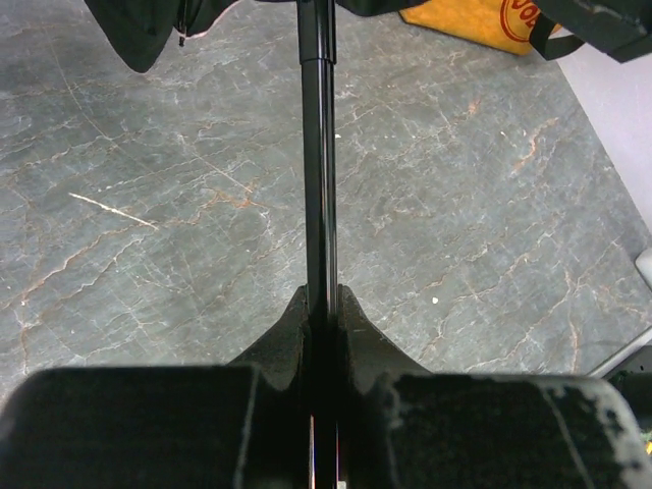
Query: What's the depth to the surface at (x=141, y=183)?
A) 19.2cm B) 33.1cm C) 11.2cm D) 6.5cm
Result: B
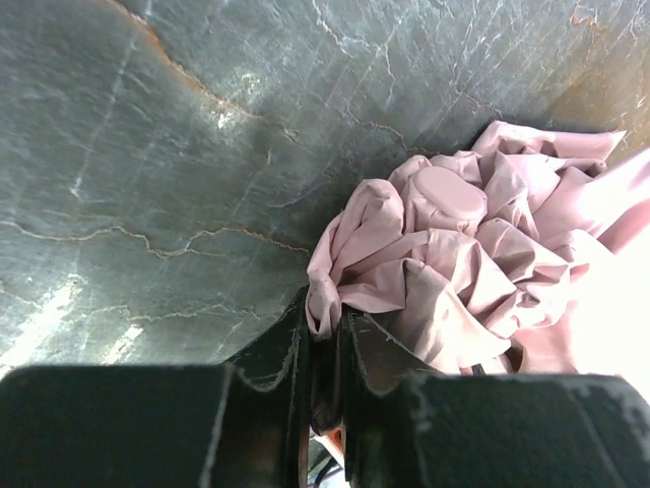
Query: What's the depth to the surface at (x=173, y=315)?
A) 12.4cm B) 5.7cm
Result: A
